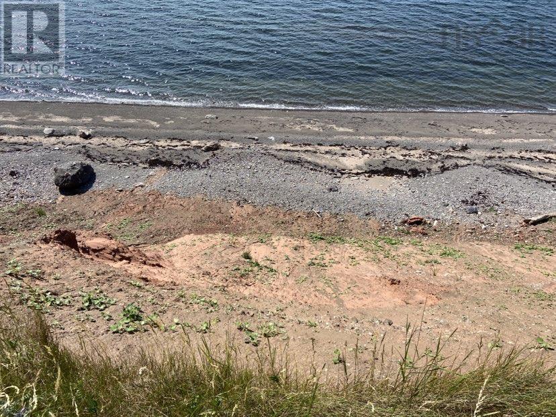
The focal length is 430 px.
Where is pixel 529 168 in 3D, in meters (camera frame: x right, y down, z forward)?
(10.58, -1.67, 18.30)

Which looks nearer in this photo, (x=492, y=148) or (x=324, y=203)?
(x=324, y=203)

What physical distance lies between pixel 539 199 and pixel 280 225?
972 centimetres

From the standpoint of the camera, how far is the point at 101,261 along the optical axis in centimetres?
1080

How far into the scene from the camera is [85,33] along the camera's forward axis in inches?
1162

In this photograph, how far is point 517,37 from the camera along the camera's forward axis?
30.3m

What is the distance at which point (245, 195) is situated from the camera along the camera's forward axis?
15.8 meters

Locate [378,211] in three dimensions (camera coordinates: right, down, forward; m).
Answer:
(3.51, 0.12, 15.20)

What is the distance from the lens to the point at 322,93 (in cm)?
2478

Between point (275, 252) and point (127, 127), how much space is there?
11983 millimetres

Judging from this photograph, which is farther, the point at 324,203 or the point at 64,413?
the point at 324,203

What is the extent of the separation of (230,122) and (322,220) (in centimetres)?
911

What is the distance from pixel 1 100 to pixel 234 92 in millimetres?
12482

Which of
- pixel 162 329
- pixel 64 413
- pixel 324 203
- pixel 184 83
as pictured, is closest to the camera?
pixel 64 413

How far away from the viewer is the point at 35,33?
29.1 meters

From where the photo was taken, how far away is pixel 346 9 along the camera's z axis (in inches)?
1351

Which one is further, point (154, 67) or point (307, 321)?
point (154, 67)

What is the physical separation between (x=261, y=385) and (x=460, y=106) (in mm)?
23310

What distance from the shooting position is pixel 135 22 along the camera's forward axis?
31.4m

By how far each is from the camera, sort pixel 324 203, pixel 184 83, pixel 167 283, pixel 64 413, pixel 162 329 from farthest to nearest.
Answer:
1. pixel 184 83
2. pixel 324 203
3. pixel 167 283
4. pixel 162 329
5. pixel 64 413

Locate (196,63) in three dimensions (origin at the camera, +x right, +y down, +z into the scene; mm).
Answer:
(-5039, -8959, 26859)

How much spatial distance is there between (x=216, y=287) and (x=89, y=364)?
491 centimetres

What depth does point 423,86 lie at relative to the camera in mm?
25531
